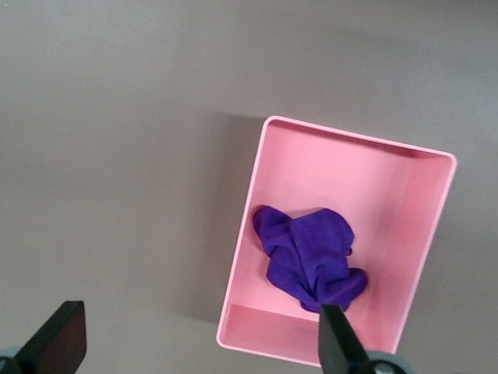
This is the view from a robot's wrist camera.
Input: Determine whether the cloth seen at (308, 247) is positioned to the right of the gripper in the frame.
A: Yes
B: No
Output: A
Input: how far do the fingers have to go forward to get to the cloth seen at (308, 247)
A: 33in
B: 15in
Output: B
